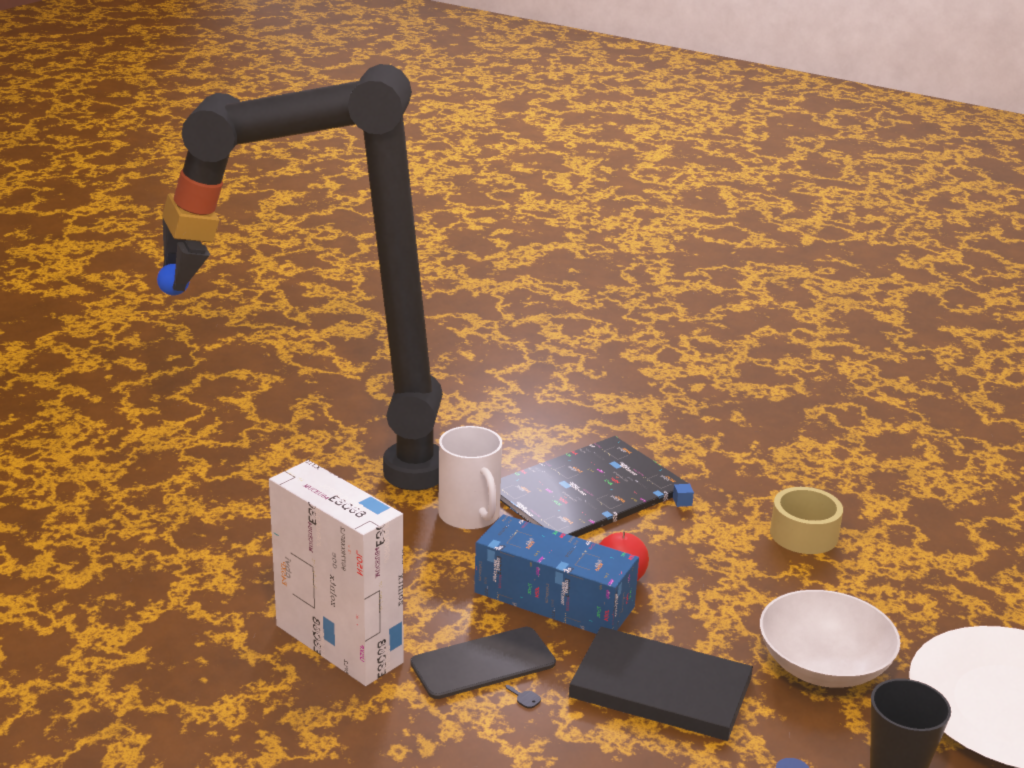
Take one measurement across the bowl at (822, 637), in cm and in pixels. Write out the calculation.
Real size ≈ 16.1 cm
Endpoints: (760, 623), (896, 654)
Apparent size = √((896 − 760)² + (654 − 623)²) = 139 px
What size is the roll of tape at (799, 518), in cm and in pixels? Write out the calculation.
Real size ≈ 8.9 cm
Endpoints: (772, 514), (840, 526)
Apparent size = √((840 − 772)² + (526 − 514)²) = 69 px
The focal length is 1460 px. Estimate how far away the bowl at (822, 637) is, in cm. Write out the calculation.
Distance = focal length × real size ÷ apparent size = 1460 × 16.1 ÷ 139 = 169.1 cm
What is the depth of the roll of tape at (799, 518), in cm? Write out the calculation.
Distance = focal length × real size ÷ apparent size = 1460 × 8.9 ÷ 69 = 188.3 cm
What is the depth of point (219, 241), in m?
2.819
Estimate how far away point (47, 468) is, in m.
2.080
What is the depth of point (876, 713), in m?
1.544
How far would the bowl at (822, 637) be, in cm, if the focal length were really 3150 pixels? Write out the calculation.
Distance = focal length × real size ÷ apparent size = 3150 × 16.1 ÷ 139 = 364.9 cm
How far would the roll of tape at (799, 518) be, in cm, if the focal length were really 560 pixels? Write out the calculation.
Distance = focal length × real size ÷ apparent size = 560 × 8.9 ÷ 69 = 72.2 cm
